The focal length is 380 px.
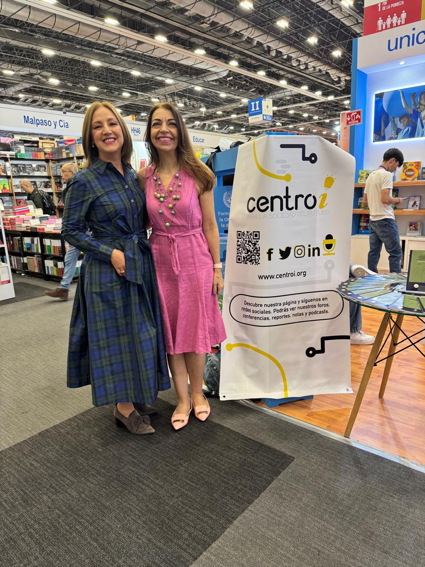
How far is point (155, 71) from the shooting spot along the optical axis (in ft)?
38.9

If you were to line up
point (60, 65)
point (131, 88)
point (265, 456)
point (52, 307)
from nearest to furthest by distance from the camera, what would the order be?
1. point (265, 456)
2. point (52, 307)
3. point (60, 65)
4. point (131, 88)

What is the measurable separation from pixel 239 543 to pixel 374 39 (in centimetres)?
607

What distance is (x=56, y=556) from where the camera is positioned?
134 cm

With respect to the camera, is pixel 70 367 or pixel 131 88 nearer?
pixel 70 367

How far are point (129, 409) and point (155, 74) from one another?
1190 centimetres

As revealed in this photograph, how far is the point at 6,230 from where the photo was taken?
6.79m

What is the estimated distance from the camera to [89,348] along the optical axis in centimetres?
184

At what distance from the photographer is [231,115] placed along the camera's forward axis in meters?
18.0

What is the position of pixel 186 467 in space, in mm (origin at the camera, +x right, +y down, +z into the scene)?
(-118, 838, 1748)

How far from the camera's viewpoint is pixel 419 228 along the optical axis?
545 cm

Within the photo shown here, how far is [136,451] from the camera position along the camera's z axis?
189 centimetres

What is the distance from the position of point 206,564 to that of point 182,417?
2.69ft

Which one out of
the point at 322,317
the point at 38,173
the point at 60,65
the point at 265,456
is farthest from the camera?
the point at 60,65

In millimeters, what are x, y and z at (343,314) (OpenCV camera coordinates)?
(730, 172, 2139)

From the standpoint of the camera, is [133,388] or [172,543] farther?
[133,388]

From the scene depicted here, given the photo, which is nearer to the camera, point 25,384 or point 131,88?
point 25,384

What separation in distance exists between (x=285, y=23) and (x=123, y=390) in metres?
8.91

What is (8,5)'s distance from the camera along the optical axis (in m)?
6.75

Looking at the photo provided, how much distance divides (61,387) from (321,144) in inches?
88.0

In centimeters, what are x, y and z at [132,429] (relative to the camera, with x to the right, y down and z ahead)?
(-43, 77, 203)

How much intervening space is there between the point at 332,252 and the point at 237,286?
555 millimetres

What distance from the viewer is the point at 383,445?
1875mm
